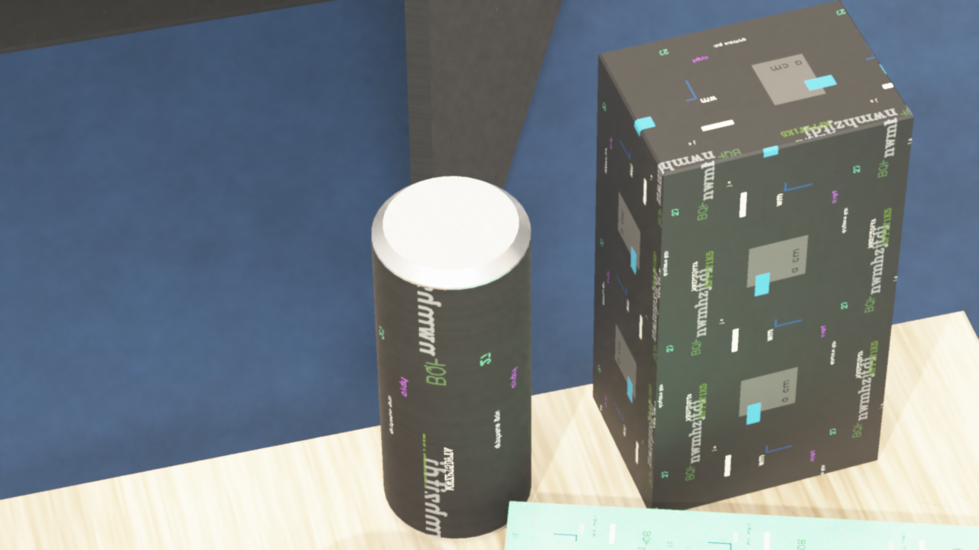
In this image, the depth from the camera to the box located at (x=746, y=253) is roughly 44 inches.
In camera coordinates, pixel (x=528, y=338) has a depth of 45 inches.
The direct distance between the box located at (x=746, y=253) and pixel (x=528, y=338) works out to 3 inches.
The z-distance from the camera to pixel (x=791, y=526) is 46 inches.
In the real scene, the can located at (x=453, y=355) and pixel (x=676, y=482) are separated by 4 inches, point to point.
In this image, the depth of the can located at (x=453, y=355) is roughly 44 inches.
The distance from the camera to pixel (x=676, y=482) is 47 inches.
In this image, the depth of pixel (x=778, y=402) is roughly 46 inches.
